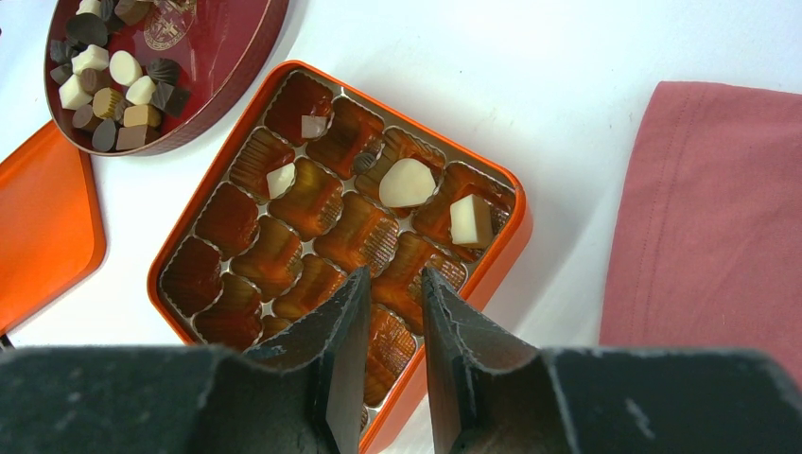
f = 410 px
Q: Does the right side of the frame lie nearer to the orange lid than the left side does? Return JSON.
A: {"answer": "no"}
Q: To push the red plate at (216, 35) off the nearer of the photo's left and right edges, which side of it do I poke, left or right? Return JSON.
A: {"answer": "right"}
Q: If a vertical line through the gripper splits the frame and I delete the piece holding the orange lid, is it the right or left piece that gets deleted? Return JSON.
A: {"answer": "left"}
